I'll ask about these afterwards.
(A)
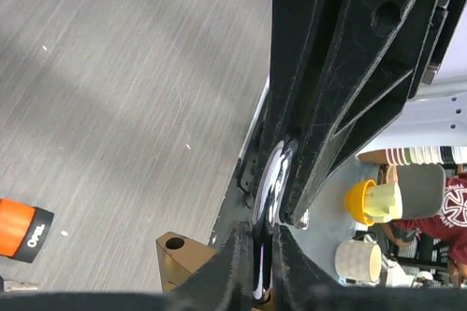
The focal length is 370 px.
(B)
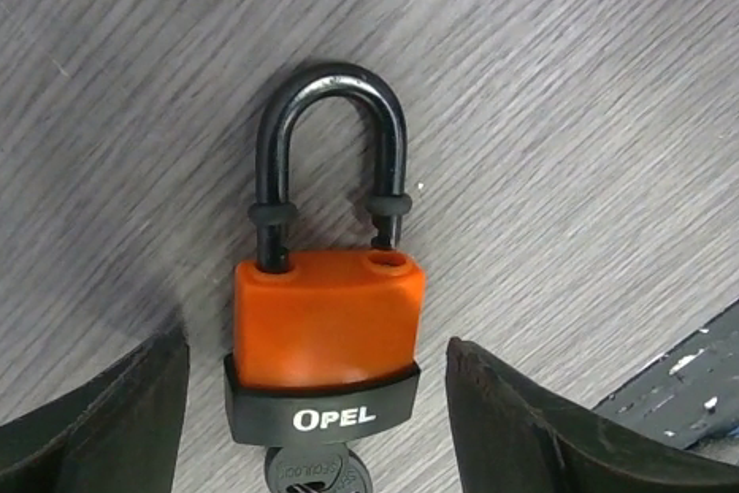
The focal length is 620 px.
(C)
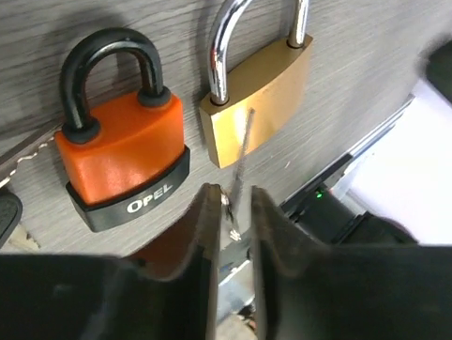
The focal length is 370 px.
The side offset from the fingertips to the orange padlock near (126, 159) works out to 3.5cm to the left.
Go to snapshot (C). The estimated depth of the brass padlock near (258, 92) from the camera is 16.6cm.
